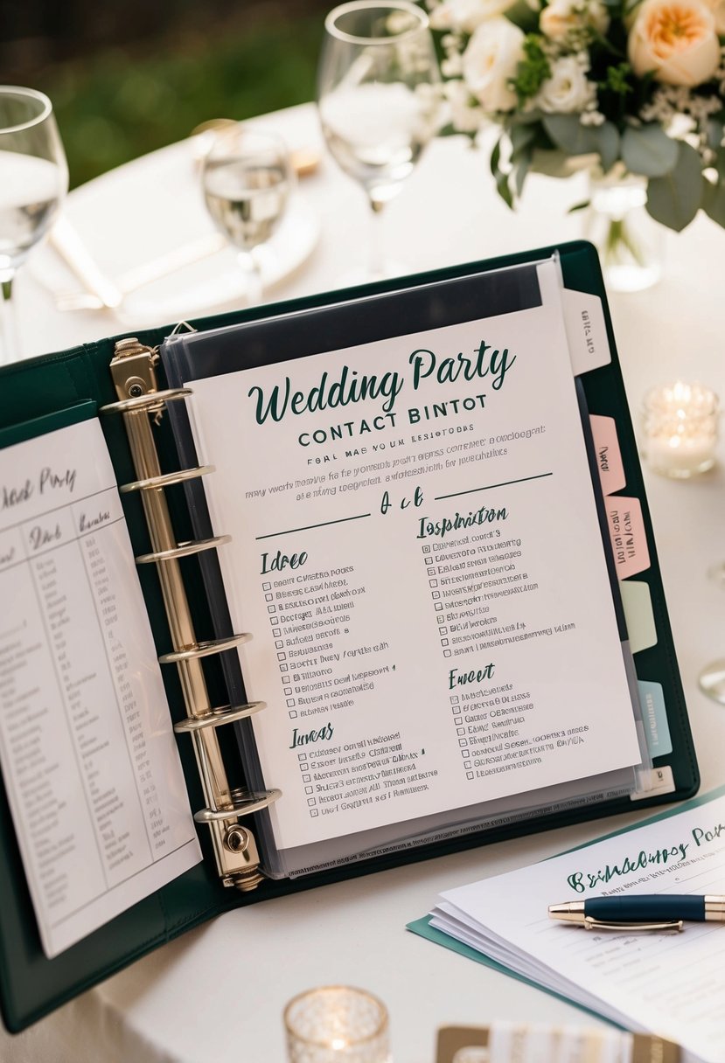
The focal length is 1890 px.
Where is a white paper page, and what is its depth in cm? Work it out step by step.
Position in the image: (417, 570)
Edge pixels: (395, 340), (438, 808)
Span in pixels = √((438 - 395)² + (808 - 340)²) = 470 px
True span ≈ 26.1 cm
Depth = focal length × true span / span in pixels = 1890 × 26.1 / 470 = 105.0 cm
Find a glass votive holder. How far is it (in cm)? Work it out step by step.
Position in the image: (679, 429)
Edge pixels: (677, 478), (681, 382)
Span in pixels = √((681 - 677)² + (478 - 382)²) = 96 px
True span ≈ 6.7 cm
Depth = focal length × true span / span in pixels = 1890 × 6.7 / 96 = 131.9 cm
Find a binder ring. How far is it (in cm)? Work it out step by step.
Position in the image: (184, 550)
Edge pixels: (136, 561), (231, 537)
Span in pixels = √((231 - 136)² + (561 - 537)²) = 98 px
True span ≈ 5.3 cm
Depth = focal length × true span / span in pixels = 1890 × 5.3 / 98 = 102.2 cm
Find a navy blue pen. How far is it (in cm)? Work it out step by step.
Position in the image: (640, 912)
Edge pixels: (548, 914), (723, 908)
Span in pixels = √((723 - 548)² + (914 - 908)²) = 175 px
True span ≈ 9.1 cm
Depth = focal length × true span / span in pixels = 1890 × 9.1 / 175 = 98.3 cm
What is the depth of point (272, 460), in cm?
103.6
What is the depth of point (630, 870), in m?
1.027
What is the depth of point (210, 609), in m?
1.037
